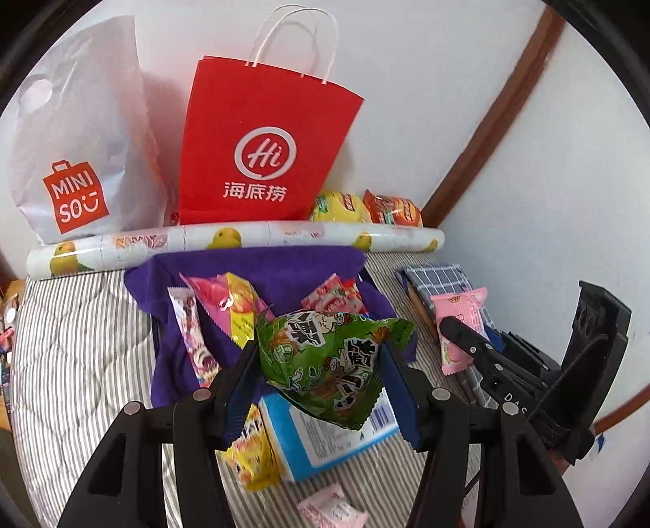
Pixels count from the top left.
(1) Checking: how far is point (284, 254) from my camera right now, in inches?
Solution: approximately 14.8 in
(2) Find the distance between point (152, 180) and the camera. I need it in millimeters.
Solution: approximately 263 mm
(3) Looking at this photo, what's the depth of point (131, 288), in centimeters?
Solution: approximately 26.0 cm
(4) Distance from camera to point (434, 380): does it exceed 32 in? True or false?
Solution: false
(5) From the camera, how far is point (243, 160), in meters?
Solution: approximately 0.295 m
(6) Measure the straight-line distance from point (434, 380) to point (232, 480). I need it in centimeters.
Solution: approximately 33.6 cm
